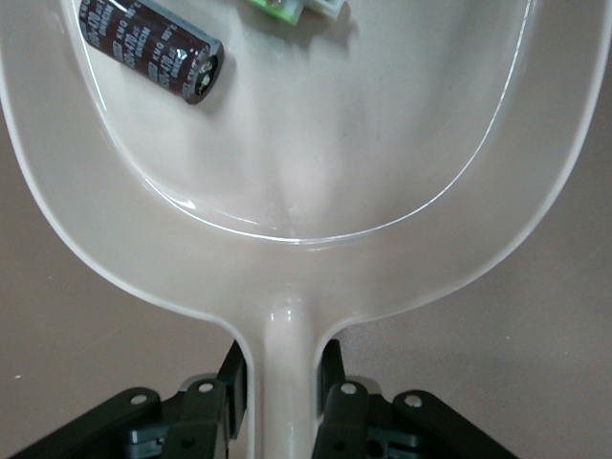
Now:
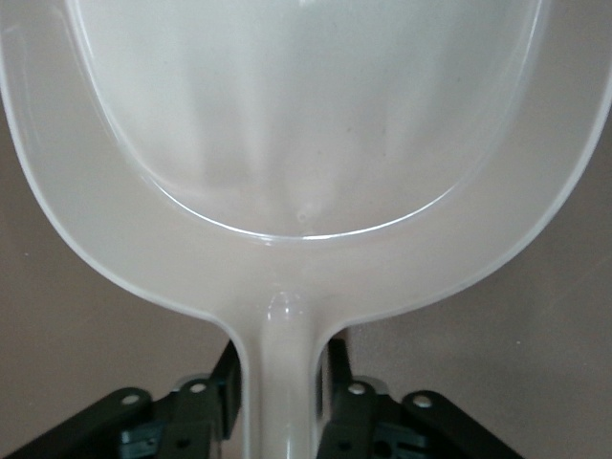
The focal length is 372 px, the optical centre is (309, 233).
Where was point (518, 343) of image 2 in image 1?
[507, 339]
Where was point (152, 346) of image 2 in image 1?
[173, 355]
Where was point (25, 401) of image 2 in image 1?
[55, 408]
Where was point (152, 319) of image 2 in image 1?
[172, 331]
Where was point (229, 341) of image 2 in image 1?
on the gripper
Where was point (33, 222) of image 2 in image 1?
[54, 247]
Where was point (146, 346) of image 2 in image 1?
[168, 355]
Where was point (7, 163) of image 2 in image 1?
[25, 195]
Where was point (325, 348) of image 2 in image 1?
on the gripper
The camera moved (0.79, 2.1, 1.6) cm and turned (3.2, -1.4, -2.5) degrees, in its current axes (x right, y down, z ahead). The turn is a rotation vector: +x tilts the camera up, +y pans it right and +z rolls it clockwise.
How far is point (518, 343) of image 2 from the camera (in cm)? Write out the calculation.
In image 1: (507, 339)
Lens distortion: small
With the camera's turn undone = (507, 339) rotated by (-3.2, 1.4, 2.5) degrees = (517, 373)
Shift in y = 373 − 343 = 30 px
Pixels from centre = 373 − 233 = 140 px
Depth = (focal length × move down − pixels from centre × move ahead) / shift = (372 × 2.1 − 140 × 1.6) / 30 = (781.2 − 224) / 30 = 557.2 / 30 = 18.6 cm
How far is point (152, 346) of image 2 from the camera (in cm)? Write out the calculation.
In image 1: (173, 355)
Lens distortion: small
With the camera's turn undone = (173, 355) rotated by (-3.2, 1.4, 2.5) degrees = (175, 371)
Shift in y = 371 − 346 = 25 px
Pixels from centre = 371 − 233 = 138 px
Depth = (focal length × move down − pixels from centre × move ahead) / shift = (372 × 2.1 − 138 × 1.6) / 25 = (781.2 − 220.8) / 25 = 560.4 / 25 = 22.4 cm
